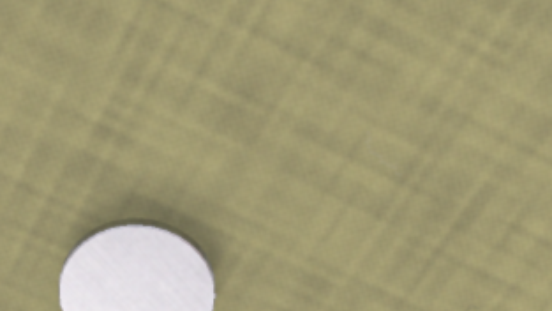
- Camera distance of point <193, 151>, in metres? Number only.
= 0.100
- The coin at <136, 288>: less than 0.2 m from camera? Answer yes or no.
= Yes
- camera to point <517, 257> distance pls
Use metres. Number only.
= 0.109
